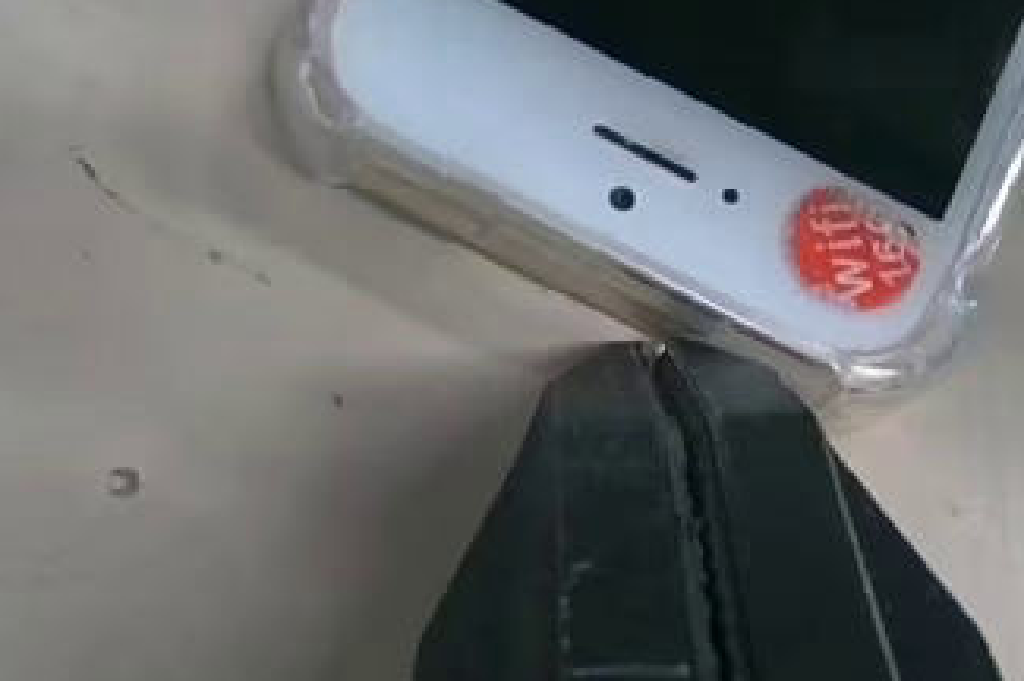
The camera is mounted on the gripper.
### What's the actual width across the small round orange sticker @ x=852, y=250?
1.1 centimetres

